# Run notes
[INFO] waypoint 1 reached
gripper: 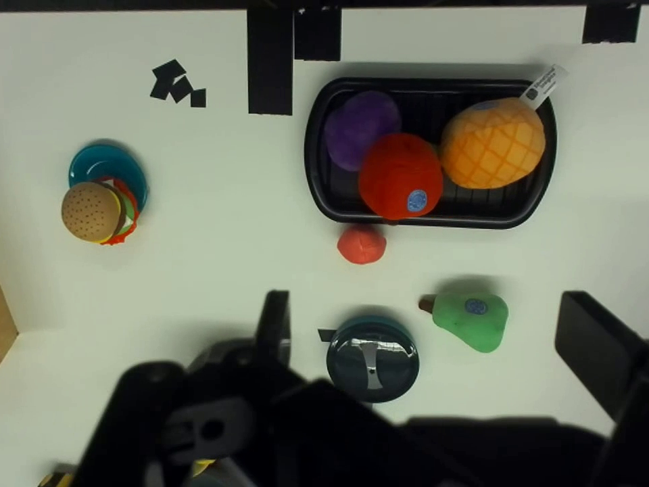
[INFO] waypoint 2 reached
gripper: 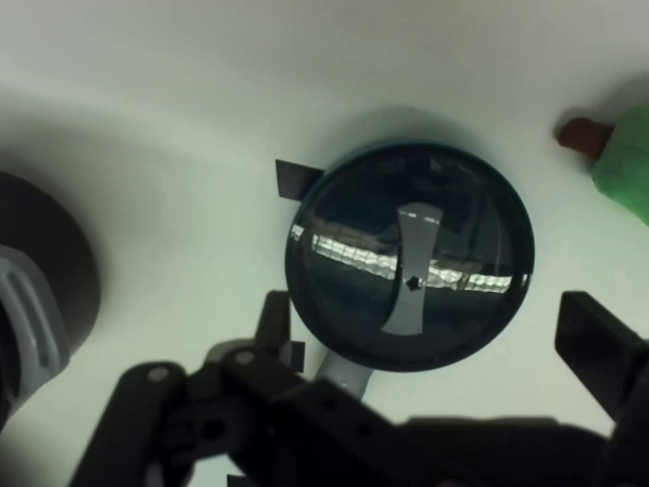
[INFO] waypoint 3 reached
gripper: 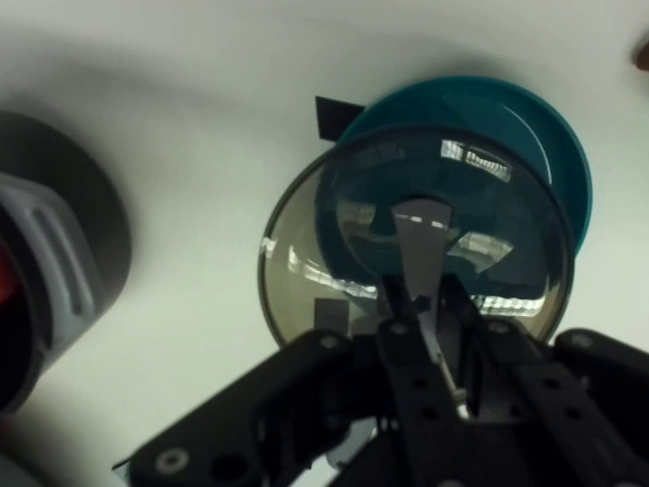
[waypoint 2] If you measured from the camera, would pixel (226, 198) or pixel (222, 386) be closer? pixel (222, 386)
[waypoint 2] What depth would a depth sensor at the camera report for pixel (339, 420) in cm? 8.8
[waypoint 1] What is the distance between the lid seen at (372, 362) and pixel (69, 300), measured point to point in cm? 40.9
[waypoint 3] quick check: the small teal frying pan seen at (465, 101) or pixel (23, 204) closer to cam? pixel (23, 204)
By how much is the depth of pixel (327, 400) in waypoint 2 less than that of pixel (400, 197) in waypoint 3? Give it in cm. 7.4
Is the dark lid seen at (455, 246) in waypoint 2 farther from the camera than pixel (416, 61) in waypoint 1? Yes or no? no
